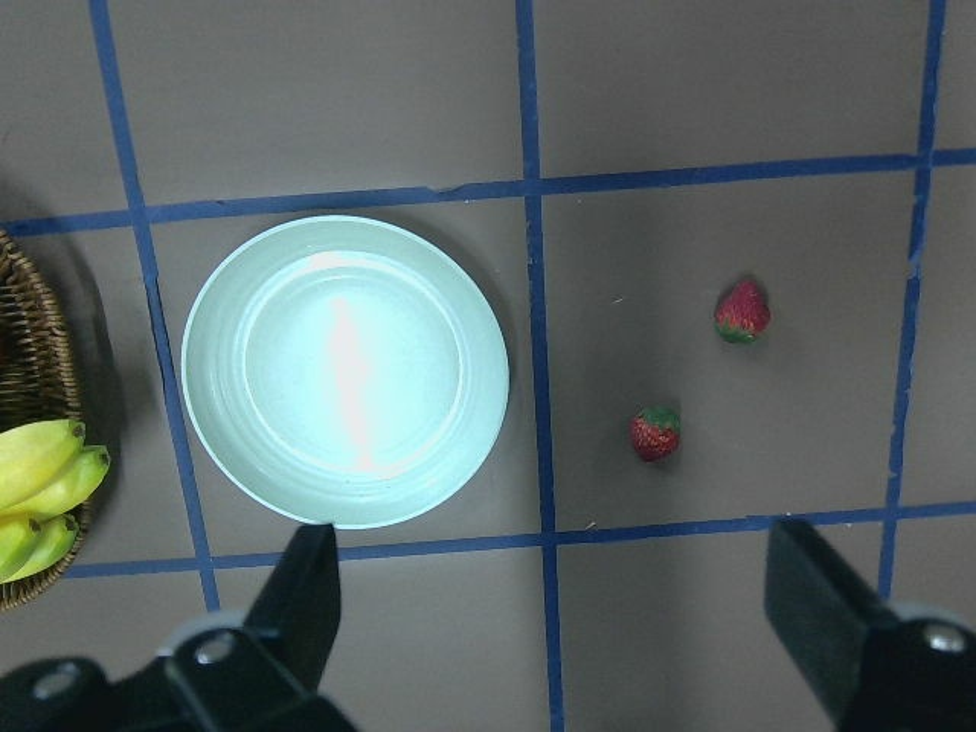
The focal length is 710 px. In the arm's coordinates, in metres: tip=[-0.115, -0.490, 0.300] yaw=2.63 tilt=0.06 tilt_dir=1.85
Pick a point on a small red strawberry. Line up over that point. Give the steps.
Small red strawberry: at (656, 427)
Where the gripper would land: (510, 310)
Gap right in the picture ≈ 0.090 m
Gap up in the picture ≈ -0.072 m
Picture right, in the arm's axes = (cos(yaw), sin(yaw)) = (cos(2.63), sin(2.63)) = (-0.872, 0.490)
Picture up, in the arm's axes = (-sin(yaw), cos(yaw)) = (-0.490, -0.872)
Move = gap right · picture right + gap up · picture up = 0.090 · (-0.872, 0.490) + (-0.072) · (-0.490, -0.872) = (-0.043, 0.107) m
New position = tip + move = (-0.115, -0.490) + (-0.043, 0.107) = (-0.158, -0.383) m
Length of the move = √((-0.043)² + 0.107²) = 0.115 m
Lined up already (within 0.02 m)? 0.115 ≥ 0.02, so no
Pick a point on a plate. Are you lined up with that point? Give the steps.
Plate: at (343, 366)
Where the gripper would land: (510, 310)
Gap right in the picture ≈ -0.105 m
Gap up in the picture ≈ -0.033 m
Picture right, in the arm's axes = (cos(yaw), sin(yaw)) = (cos(2.63), sin(2.63)) = (-0.872, 0.490)
Picture up, in the arm's axes = (-sin(yaw), cos(yaw)) = (-0.490, -0.872)
Move = gap right · picture right + gap up · picture up = -0.105 · (-0.872, 0.490) + (-0.033) · (-0.490, -0.872) = (0.108, -0.023) m
New position = tip + move = (-0.115, -0.490) + (0.108, -0.023) = (-0.007, -0.513) m
Length of the move = √(0.108² + (-0.023)²) = 0.110 m
Lined up (within 0.02 m)? 0.110 ≥ 0.02, so no
